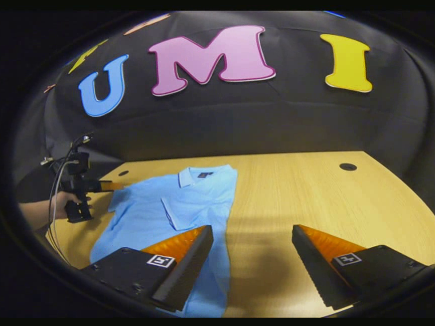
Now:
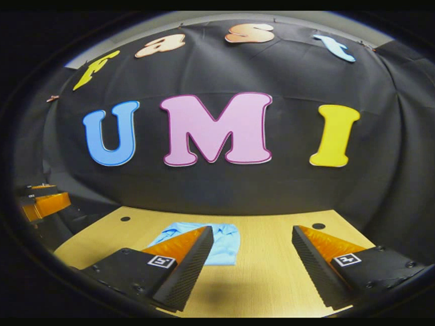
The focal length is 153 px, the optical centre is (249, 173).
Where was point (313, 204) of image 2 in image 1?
[338, 142]
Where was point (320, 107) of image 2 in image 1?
[323, 35]
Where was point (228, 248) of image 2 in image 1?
[228, 190]
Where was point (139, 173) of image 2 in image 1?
[133, 121]
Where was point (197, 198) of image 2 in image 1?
[195, 133]
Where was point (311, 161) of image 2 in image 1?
[328, 82]
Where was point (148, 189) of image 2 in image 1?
[144, 136]
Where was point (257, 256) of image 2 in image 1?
[266, 199]
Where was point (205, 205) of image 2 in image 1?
[205, 141]
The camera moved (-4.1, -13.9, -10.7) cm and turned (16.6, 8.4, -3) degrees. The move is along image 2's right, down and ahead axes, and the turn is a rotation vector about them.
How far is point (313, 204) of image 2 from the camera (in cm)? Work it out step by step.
Match in image 1: (338, 142)
Lens distortion: too large to triangulate
Estimated depth ≈ 65.0 cm
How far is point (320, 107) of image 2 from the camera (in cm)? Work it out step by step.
Match in image 1: (323, 35)
Lens distortion: too large to triangulate
Estimated depth ≈ 43.3 cm
